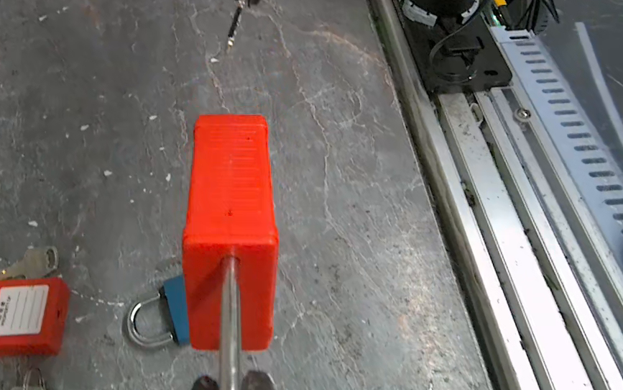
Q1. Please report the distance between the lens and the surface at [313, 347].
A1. 30.4 cm.

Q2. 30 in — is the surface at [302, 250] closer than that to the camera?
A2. Yep.

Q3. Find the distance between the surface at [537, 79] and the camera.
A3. 43.1 cm.

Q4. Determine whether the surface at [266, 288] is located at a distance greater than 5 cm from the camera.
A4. Yep.

